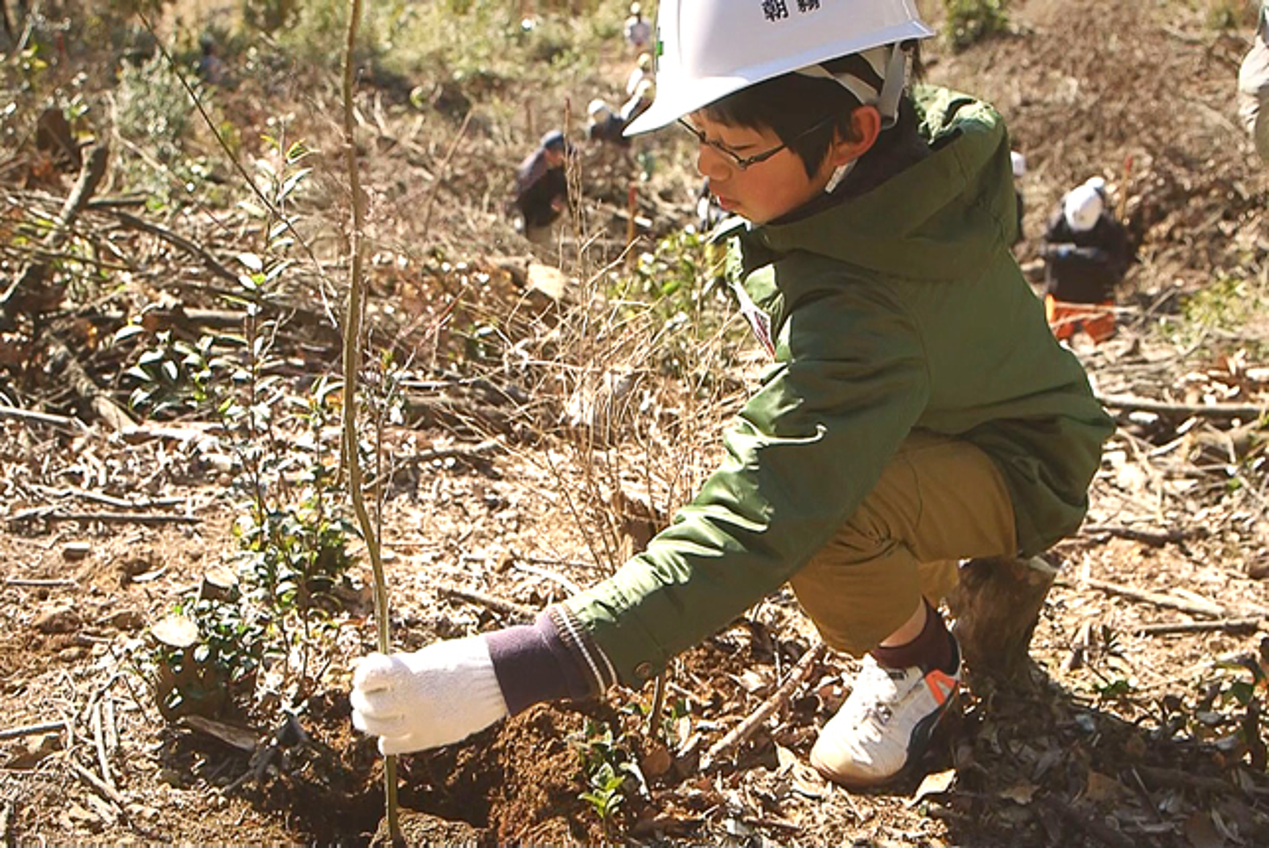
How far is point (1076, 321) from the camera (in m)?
6.43
